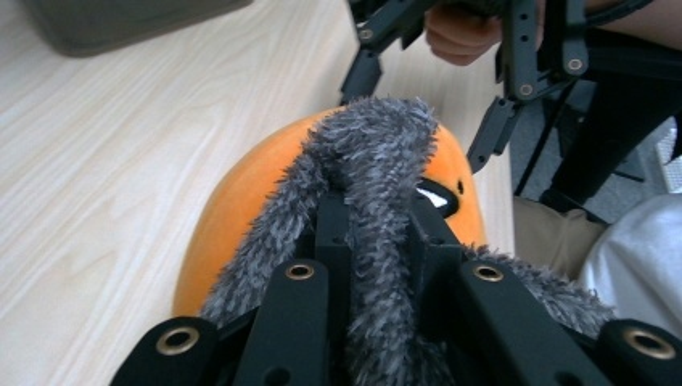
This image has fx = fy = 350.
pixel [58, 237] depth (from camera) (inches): 7.8
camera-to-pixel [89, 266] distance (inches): 7.6
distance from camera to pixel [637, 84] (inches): 14.4
